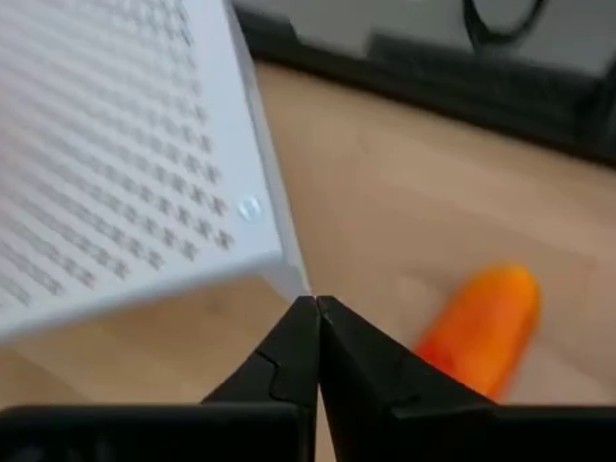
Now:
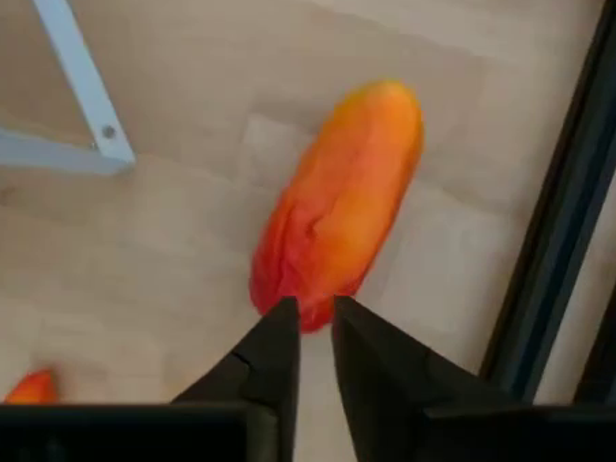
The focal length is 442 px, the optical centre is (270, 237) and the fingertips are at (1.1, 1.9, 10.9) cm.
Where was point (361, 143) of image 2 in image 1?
[491, 303]
